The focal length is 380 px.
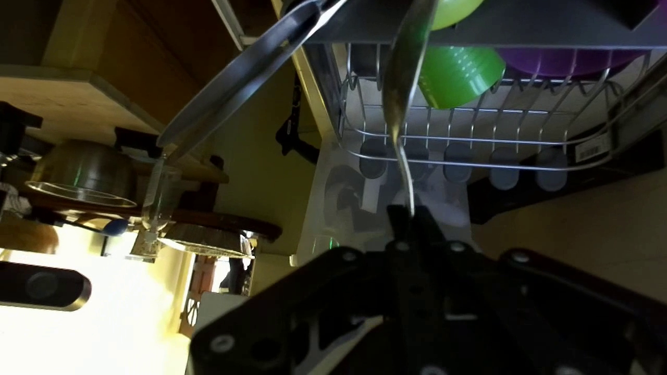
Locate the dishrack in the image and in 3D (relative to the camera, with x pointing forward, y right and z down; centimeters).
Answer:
(521,140), at (53.1, 25.7, -6.7)

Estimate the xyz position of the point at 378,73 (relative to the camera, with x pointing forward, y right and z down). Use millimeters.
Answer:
(439, 48, -133)

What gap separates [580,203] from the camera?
31.25 inches

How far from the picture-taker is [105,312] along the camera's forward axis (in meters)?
3.13

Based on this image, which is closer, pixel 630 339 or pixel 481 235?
pixel 630 339

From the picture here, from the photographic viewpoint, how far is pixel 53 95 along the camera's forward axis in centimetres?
72.7

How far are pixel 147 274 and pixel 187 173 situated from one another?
322.3 centimetres

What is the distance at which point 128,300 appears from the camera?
3474 millimetres

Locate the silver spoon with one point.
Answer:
(404,73)

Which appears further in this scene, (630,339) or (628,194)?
(628,194)

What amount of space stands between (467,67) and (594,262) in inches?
24.35

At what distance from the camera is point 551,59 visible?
0.34 metres

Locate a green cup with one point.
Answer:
[460, 76]

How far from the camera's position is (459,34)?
0.748 feet

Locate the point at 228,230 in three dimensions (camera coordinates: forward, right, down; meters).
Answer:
(1.145, -0.322, 0.125)

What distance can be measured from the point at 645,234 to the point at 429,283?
702 millimetres

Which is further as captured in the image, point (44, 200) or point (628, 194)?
point (44, 200)

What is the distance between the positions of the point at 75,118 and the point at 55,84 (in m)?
0.18

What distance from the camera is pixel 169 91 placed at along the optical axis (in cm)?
103.0

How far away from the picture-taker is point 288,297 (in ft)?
0.33
